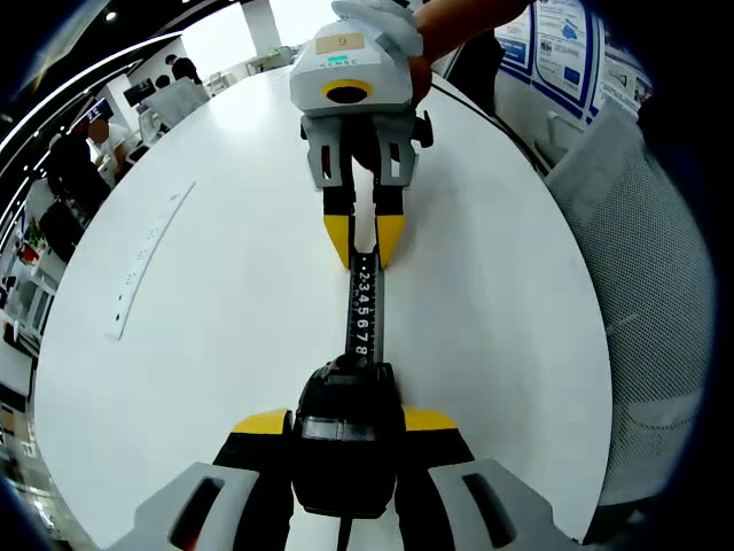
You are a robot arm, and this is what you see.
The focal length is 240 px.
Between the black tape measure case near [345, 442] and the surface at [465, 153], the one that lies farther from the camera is the surface at [465, 153].
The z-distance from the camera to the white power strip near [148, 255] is 0.275 metres.
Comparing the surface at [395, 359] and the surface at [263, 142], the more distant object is the surface at [263, 142].
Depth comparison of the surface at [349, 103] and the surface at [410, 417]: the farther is the surface at [349, 103].
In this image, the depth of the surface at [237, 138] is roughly 0.416 metres.
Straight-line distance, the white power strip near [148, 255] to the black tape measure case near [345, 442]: 0.389 metres.
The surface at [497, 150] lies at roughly 0.296 metres from the camera.
